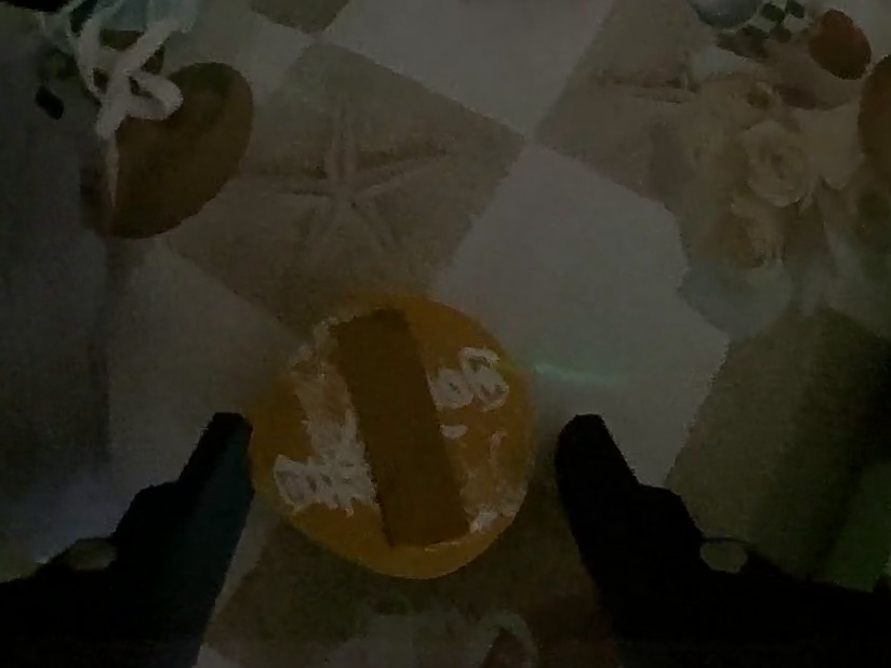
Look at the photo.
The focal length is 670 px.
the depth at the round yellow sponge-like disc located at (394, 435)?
11.4 centimeters
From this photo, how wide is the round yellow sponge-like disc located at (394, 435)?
4.9 centimeters
